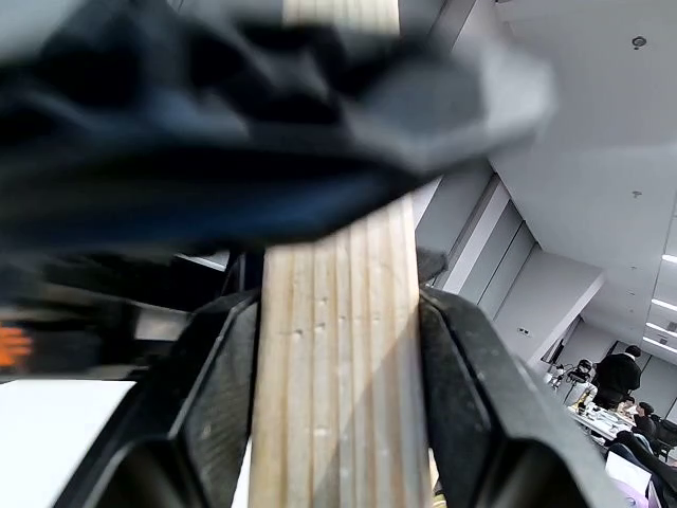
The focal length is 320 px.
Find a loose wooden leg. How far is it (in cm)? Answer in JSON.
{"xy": [339, 254], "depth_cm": 8.6}
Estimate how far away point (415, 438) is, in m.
0.074
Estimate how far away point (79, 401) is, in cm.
46.0
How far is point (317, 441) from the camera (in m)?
0.073
